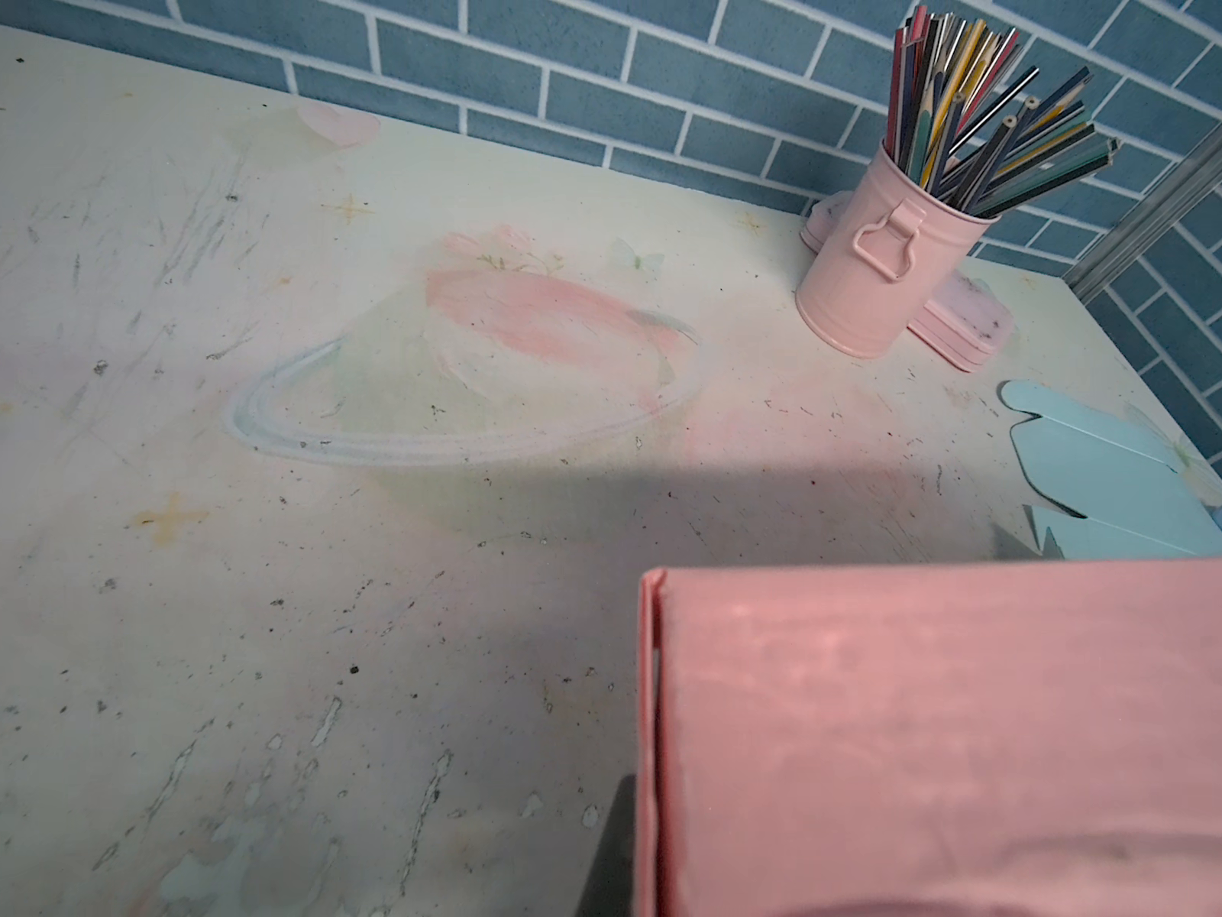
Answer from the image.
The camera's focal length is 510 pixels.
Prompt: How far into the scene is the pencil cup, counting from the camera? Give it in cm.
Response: 35.2 cm

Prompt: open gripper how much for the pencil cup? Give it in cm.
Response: 8.4 cm

